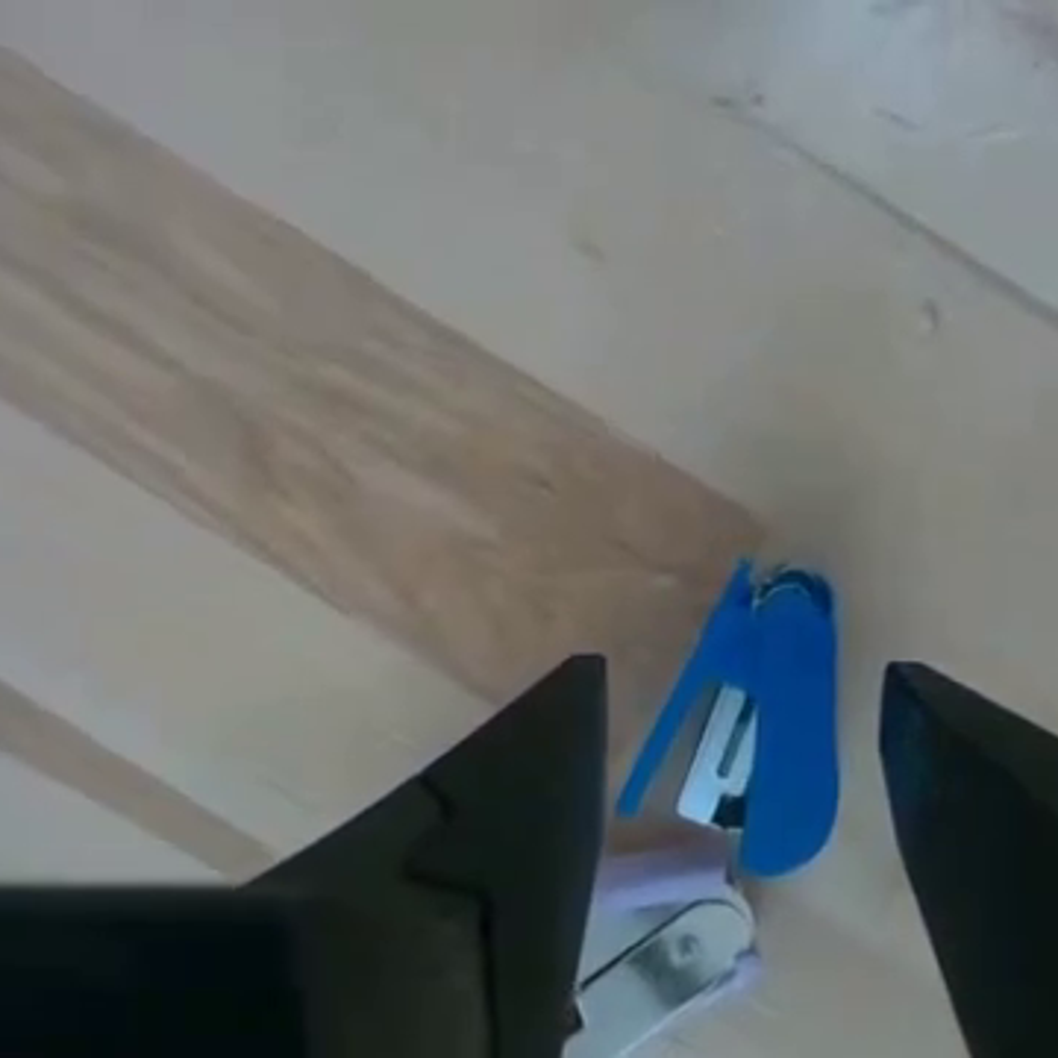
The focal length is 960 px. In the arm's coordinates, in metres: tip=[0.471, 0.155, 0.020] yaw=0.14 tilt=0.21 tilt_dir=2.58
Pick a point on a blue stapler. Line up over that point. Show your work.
Blue stapler: pixel (762, 662)
Spot straight below the gripper: (756, 653)
Error right in the picture ≈ 0.001 m
Error up in the picture ≈ -0.001 m
Picture right, in the arm's axes = (cos(yaw), sin(yaw)) = (cos(0.14), sin(0.14)) = (0.990, 0.140)
Picture up, in the arm's axes = (-sin(yaw), cos(yaw)) = (-0.140, 0.990)
Move = error right * picture right + error up * picture up = 0.001 * (0.990, 0.140) + (-0.001) * (-0.140, 0.990) = (0.001, -0.001) m
New position = tip + move = (0.471, 0.155) + (0.001, -0.001) = (0.472, 0.154) m
Length of the move = sqrt(0.001^2 + (-0.001)^2) = 0.001 m
Lined up before moving (within 0.02 m)? 0.001 < 0.02, so yes
